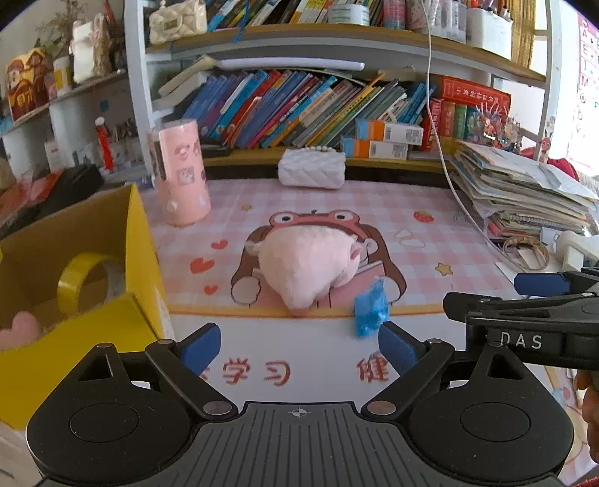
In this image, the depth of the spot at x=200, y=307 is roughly 11 in.
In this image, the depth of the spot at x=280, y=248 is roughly 10 in.
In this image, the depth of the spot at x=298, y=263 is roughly 10 in.
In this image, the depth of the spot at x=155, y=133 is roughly 13 in.
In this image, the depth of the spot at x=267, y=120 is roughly 22 in.
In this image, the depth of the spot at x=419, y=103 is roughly 20 in.
